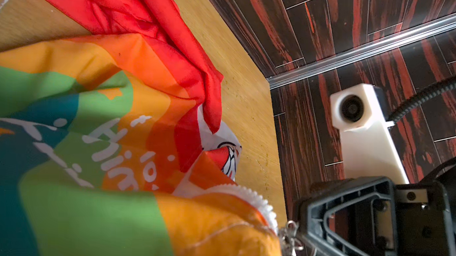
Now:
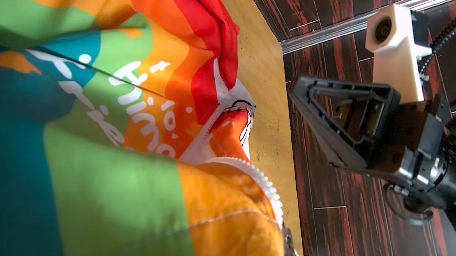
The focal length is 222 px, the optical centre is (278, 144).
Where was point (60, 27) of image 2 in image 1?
[38, 93]
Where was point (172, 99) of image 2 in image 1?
[153, 149]
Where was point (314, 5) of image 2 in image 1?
[298, 45]
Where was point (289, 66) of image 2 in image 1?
[276, 100]
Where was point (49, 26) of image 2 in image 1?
[26, 92]
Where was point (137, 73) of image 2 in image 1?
[116, 129]
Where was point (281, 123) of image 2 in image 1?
[270, 157]
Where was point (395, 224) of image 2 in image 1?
out of view
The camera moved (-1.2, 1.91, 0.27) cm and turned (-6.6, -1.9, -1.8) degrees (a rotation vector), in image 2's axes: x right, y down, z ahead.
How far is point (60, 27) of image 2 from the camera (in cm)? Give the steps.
Same point in image 1: (38, 93)
Lens distortion: small, but non-square pixels can throw off triangulation
Depth by eye ≈ 15.8 cm
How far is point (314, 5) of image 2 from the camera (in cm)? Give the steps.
Same point in image 1: (298, 45)
Lens distortion: small, but non-square pixels can throw off triangulation
Depth by eye ≈ 69.8 cm
